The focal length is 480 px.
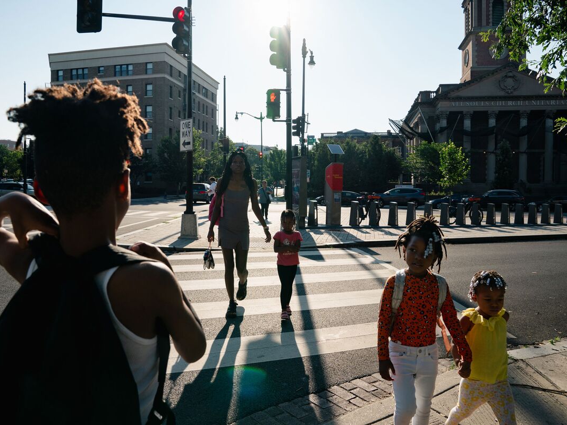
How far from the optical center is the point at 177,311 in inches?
53.1

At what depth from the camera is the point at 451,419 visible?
294 centimetres

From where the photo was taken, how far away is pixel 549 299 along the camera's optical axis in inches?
283

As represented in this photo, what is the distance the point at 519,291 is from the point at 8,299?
767cm

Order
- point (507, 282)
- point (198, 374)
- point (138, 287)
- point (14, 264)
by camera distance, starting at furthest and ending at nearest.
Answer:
point (507, 282)
point (198, 374)
point (14, 264)
point (138, 287)

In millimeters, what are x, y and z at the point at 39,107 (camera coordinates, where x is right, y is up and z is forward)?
(-698, 301, 1351)

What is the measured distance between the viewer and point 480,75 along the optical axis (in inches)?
2231

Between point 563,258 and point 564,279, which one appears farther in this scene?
point 563,258

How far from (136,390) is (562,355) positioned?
184 inches

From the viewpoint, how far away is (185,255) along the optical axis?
431 inches

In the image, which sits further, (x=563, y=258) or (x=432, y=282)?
(x=563, y=258)

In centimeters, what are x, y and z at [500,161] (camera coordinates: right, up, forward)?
(2108, 493, 4683)

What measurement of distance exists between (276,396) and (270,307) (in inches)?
107

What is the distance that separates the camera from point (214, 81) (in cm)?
7955

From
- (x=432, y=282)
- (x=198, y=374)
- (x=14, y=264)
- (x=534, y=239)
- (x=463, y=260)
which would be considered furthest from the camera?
(x=534, y=239)

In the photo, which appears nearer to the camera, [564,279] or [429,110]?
[564,279]

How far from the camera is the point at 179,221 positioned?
20.3 m

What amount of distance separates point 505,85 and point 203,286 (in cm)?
5505

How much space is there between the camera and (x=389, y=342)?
2872 millimetres

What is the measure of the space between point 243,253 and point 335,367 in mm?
2020

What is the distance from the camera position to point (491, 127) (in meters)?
52.1

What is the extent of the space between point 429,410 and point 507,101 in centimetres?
5809

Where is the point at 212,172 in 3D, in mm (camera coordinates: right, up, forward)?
(-9516, 5356, 63617)
